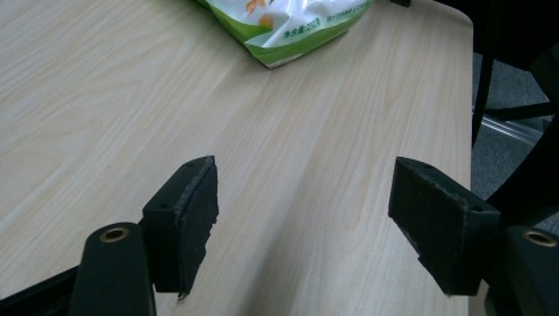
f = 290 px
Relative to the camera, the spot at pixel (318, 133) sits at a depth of one hundred ninety-two millimetres.
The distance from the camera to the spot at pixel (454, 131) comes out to two hundred thirteen millimetres.
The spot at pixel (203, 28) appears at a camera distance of two hundred thirty-two millimetres.
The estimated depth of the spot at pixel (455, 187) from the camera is seventy-seven millimetres.
